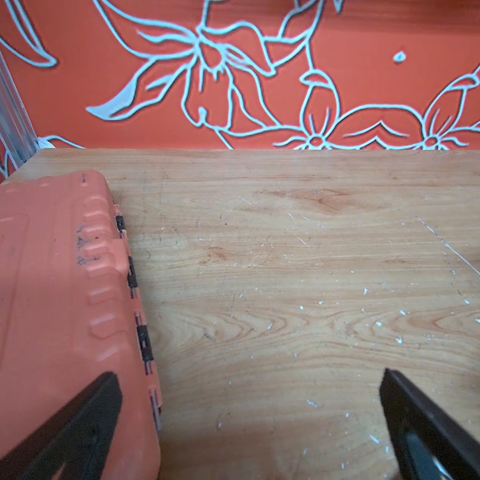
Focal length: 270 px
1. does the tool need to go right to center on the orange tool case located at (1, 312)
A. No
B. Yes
A
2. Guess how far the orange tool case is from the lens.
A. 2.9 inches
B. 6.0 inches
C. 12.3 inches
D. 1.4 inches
B
